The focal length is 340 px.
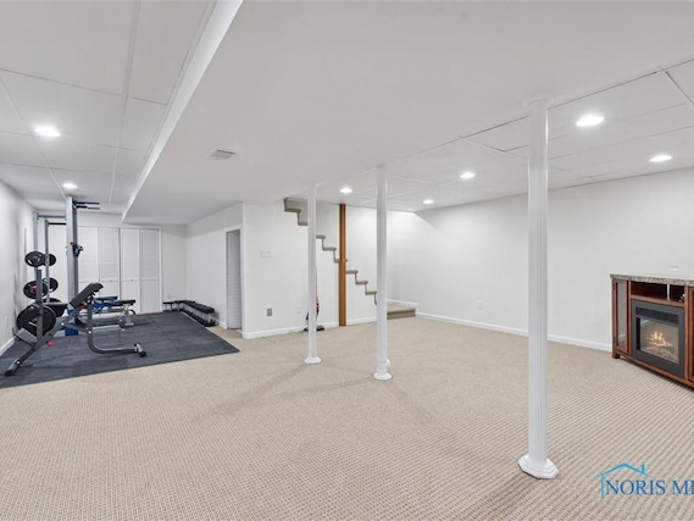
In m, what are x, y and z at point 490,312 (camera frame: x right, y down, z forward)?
(2.53, 0.92, 6.12)

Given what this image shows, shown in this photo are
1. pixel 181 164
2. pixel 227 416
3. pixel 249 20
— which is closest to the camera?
pixel 249 20

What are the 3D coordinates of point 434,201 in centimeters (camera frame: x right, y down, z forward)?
(159, -107, 629)

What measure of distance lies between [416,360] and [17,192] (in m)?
6.72

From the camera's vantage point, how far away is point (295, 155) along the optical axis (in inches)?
125

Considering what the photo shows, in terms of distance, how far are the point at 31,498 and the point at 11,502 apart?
84mm

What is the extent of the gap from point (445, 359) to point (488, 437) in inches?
74.9

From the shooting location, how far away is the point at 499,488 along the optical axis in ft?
6.31

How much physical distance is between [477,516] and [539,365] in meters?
0.89

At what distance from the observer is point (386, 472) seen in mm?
2048

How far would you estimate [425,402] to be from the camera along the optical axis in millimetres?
3063

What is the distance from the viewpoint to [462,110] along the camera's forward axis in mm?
2280

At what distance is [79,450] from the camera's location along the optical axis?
225 centimetres

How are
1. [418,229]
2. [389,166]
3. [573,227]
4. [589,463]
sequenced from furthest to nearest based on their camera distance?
1. [418,229]
2. [573,227]
3. [389,166]
4. [589,463]

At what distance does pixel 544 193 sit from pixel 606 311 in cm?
374

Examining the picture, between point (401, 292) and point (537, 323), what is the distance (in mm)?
5702

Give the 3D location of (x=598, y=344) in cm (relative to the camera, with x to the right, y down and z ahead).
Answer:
(345, 115, 482)

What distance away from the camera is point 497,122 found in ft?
8.40

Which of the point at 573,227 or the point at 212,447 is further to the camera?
the point at 573,227

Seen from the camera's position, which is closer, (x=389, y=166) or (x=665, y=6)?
(x=665, y=6)

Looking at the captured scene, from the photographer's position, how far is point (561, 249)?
5242 millimetres

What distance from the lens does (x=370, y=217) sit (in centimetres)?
717

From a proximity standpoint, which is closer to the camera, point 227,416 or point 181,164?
point 227,416
